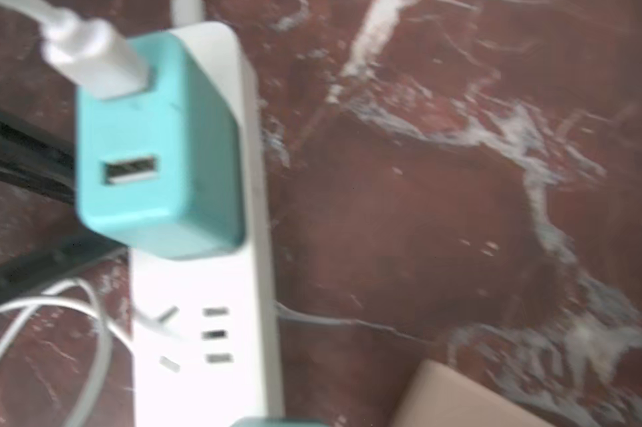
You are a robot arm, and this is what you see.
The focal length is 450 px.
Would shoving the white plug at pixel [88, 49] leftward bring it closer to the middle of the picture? no
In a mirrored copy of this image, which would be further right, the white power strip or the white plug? the white plug
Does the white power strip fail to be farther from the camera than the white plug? no
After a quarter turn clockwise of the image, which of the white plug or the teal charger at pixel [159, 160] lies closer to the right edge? the white plug
